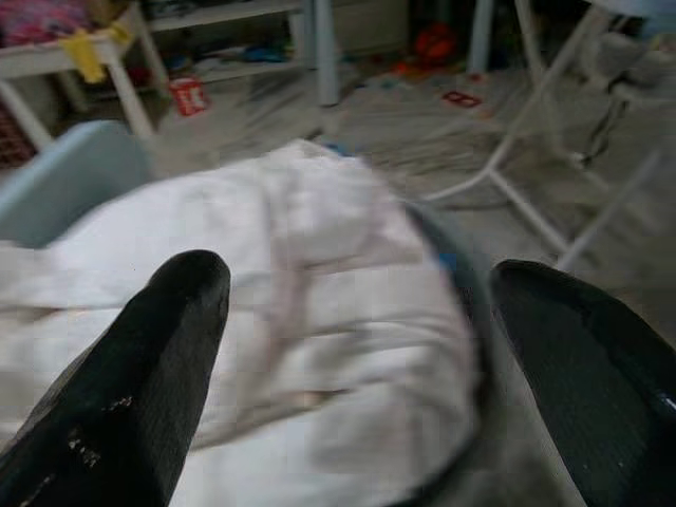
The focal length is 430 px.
Quick one: the spot at pixel column 298, row 412 or the spot at pixel column 75, row 139, which is farther out from the camera?
Options: the spot at pixel column 75, row 139 | the spot at pixel column 298, row 412
=> the spot at pixel column 75, row 139
How far is the spot at pixel column 231, row 442 away from the spot at pixel column 75, row 139?
Options: 7 inches | 14 inches
=> 14 inches
Need to know the nearer one: the spot at pixel column 231, row 442 or the spot at pixel column 339, row 169.
Options: the spot at pixel column 339, row 169 | the spot at pixel column 231, row 442
=> the spot at pixel column 231, row 442
How much distance lies between the spot at pixel column 298, row 412 and the spot at pixel column 330, row 308, point to point?
Options: 2 inches | 4 inches | 8 inches
=> 2 inches
Along the viewing direction, how far away is the spot at pixel column 330, row 308?
Options: 8 inches | 4 inches | 1 inch | 2 inches
=> 8 inches
